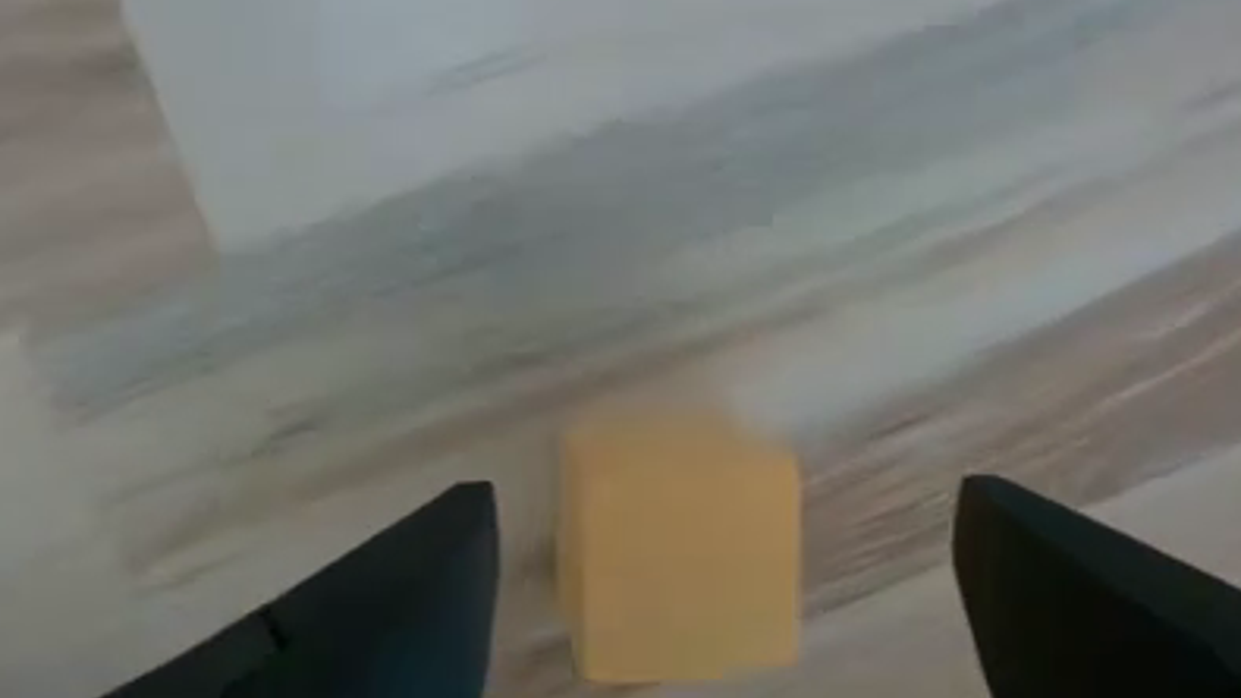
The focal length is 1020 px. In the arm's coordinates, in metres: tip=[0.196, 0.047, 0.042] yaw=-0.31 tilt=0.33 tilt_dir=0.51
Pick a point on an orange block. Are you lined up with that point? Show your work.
Orange block: at (680, 554)
Going straight down, the gripper lands at: (662, 471)
Offset right in the picture: about 0.003 m
Offset up in the picture: about -0.012 m
Picture right, in the arm's axes = (cos(yaw), sin(yaw)) = (cos(-0.31), sin(-0.31)) = (0.952, -0.305)
Picture up, in the arm's axes = (-sin(yaw), cos(yaw)) = (0.305, 0.952)
Move = offset right * picture right + offset up * picture up = 0.003 * (0.952, -0.305) + (-0.012) * (0.305, 0.952) = (-0.001, -0.012) m
New position = tip + move = (0.196, 0.047) + (-0.001, -0.012) = (0.195, 0.035) m
Distance to move = sqrt((-0.001)^2 + (-0.012)^2) = 0.012 m
Lined up (within 0.02 m)? 0.012 < 0.02, so yes
